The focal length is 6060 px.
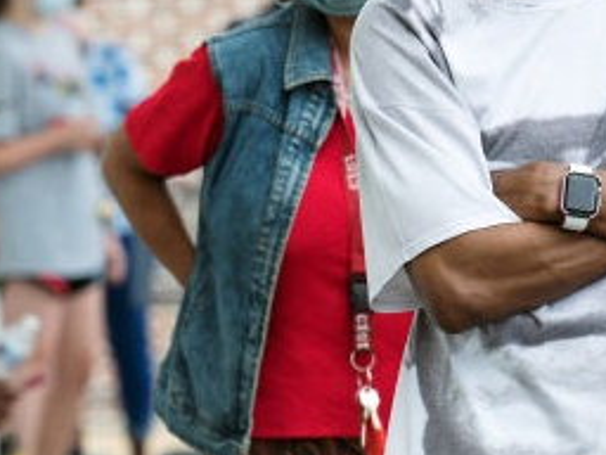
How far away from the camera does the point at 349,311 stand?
901cm

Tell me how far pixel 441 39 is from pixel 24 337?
969cm

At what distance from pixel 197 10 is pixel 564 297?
2374cm

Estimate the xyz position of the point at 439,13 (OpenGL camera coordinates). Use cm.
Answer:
(16, 25, -700)

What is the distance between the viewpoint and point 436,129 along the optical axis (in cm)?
690

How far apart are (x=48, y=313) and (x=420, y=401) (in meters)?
12.5

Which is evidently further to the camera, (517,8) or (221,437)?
(221,437)

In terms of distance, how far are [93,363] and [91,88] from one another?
0.92m

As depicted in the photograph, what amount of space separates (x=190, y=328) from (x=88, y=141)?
32.4ft

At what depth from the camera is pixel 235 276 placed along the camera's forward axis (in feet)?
29.6

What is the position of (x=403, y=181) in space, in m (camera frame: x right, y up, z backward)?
(0.12, 0.05, -6.99)

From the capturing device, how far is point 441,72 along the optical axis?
693cm

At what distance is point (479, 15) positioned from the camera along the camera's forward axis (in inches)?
274

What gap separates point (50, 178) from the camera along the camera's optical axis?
1917cm

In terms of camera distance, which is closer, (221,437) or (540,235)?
(540,235)

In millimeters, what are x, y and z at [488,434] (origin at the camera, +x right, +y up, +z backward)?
(209, -234, -6849)

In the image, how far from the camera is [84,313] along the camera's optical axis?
775 inches

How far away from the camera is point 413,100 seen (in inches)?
273

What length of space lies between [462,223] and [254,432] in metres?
2.16

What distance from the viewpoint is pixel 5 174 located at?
19.1 metres

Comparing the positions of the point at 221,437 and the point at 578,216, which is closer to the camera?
the point at 578,216
